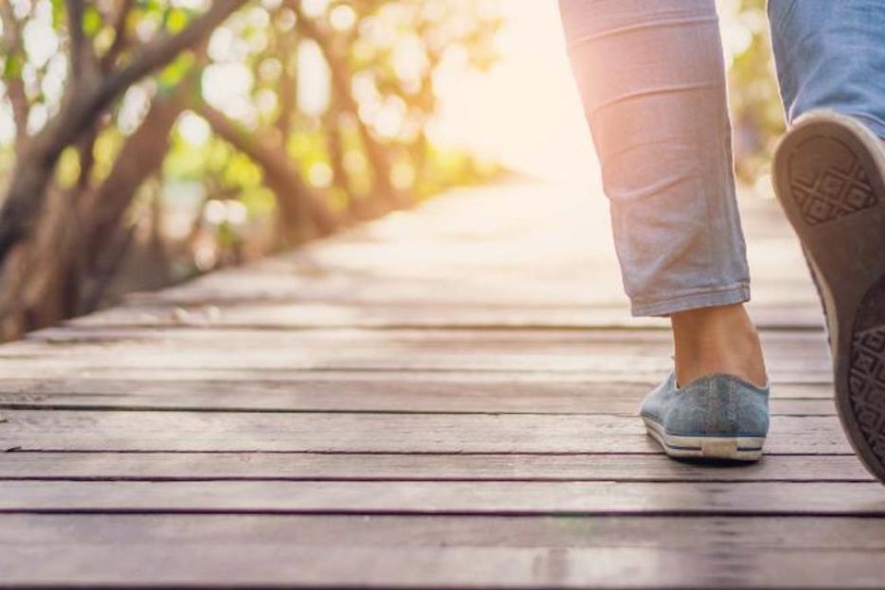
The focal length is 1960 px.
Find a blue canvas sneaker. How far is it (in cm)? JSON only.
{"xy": [708, 418], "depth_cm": 144.2}
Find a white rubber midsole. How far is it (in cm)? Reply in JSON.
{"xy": [706, 444], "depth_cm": 144.6}
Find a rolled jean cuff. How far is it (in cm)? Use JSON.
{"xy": [691, 301], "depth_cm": 143.1}
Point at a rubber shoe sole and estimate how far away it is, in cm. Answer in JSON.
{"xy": [881, 308], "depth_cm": 129.1}
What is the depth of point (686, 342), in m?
1.474
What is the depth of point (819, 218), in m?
1.309
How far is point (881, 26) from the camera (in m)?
1.365
